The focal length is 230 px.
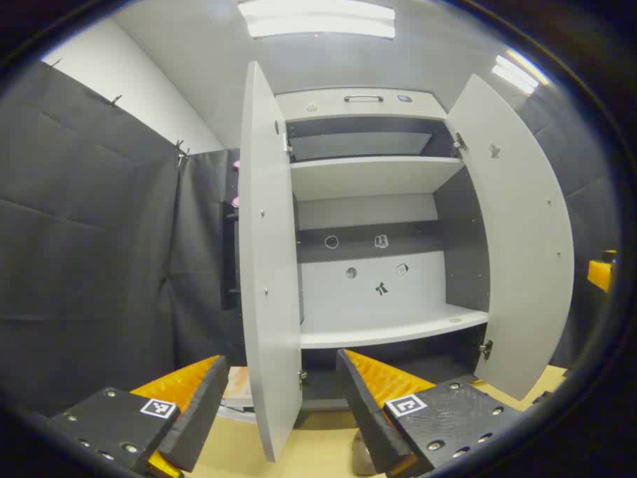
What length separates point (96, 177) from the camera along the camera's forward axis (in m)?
0.543

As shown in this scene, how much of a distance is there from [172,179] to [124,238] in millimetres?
601

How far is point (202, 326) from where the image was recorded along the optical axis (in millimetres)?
982

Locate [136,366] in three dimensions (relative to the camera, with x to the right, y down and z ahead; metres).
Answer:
(-0.745, 0.642, 0.579)

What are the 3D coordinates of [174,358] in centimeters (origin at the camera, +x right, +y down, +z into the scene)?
(-71.3, 72.5, 84.2)

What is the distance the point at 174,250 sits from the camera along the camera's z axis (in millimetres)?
1069

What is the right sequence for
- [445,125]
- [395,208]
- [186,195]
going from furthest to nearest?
[186,195]
[395,208]
[445,125]

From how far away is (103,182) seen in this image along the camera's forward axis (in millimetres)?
587

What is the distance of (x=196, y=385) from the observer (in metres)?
0.099

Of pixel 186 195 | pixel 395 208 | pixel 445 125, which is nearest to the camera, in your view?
pixel 445 125

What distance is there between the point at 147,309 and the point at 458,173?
139.3 centimetres

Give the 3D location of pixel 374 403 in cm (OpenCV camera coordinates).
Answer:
(3.5, 9.3, 8.3)

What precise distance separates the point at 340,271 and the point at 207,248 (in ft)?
2.490

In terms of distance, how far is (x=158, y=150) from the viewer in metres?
0.995

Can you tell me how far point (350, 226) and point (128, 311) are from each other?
3.242 ft

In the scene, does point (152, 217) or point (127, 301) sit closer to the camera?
point (127, 301)

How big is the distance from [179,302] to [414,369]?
115.7 centimetres

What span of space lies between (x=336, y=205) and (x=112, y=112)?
46.74 inches

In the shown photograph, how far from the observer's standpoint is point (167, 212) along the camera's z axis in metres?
1.057

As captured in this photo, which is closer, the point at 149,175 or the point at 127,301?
the point at 127,301

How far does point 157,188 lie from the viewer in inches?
38.49

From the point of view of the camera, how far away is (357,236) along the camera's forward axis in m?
0.757
